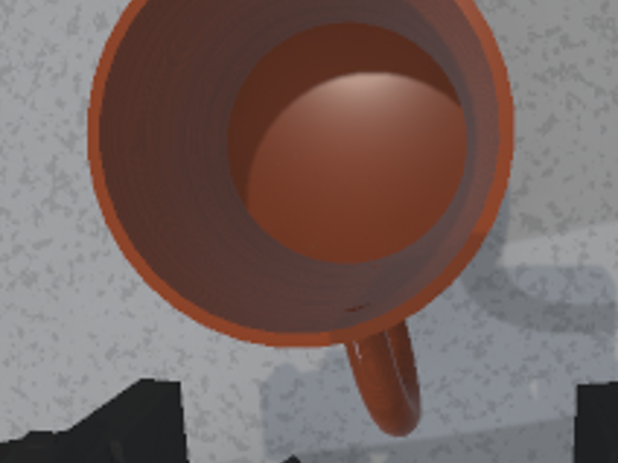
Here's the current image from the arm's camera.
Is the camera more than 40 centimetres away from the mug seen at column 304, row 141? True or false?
False.
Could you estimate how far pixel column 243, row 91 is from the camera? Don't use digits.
Twenty-six centimetres.
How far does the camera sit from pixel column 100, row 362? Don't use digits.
Twenty-eight centimetres.
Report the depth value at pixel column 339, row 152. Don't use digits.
Twenty-five centimetres.
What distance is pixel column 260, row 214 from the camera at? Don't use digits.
Twenty-six centimetres.
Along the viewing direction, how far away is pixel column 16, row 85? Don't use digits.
Twenty-seven centimetres.
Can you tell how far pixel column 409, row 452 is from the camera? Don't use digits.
Twenty-six centimetres.
